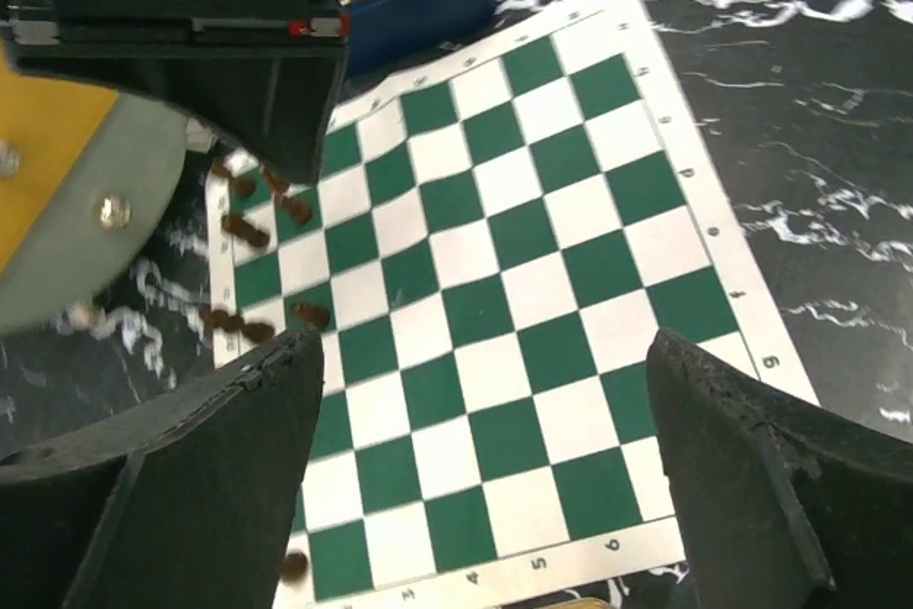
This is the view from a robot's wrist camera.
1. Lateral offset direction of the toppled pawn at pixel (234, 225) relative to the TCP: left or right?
left
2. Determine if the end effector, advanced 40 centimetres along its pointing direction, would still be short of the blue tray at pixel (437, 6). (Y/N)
N
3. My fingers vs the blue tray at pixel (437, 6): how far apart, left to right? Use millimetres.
left 34
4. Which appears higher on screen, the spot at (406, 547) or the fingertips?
the fingertips
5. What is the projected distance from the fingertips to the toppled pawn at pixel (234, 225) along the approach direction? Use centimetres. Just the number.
19.8
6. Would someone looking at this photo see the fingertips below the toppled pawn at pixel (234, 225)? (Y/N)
Y
